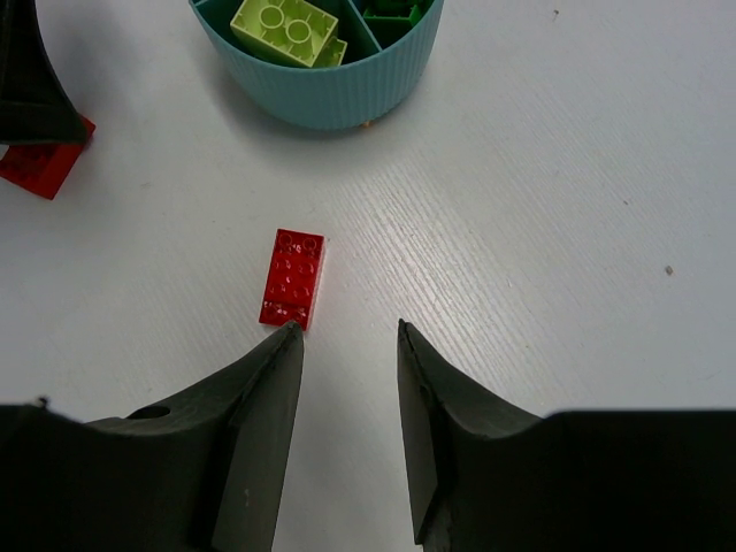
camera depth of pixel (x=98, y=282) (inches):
12
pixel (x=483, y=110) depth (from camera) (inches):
13
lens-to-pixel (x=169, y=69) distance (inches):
13
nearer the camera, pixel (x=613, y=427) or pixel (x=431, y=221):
pixel (x=613, y=427)
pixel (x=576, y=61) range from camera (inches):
13
